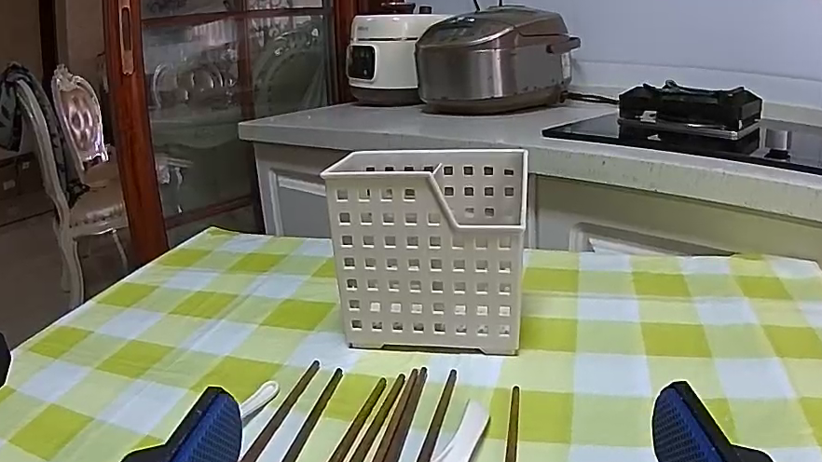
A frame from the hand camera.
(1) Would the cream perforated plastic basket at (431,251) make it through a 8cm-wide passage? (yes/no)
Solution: No
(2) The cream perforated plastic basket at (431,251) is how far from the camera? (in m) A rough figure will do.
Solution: Approximately 0.42m
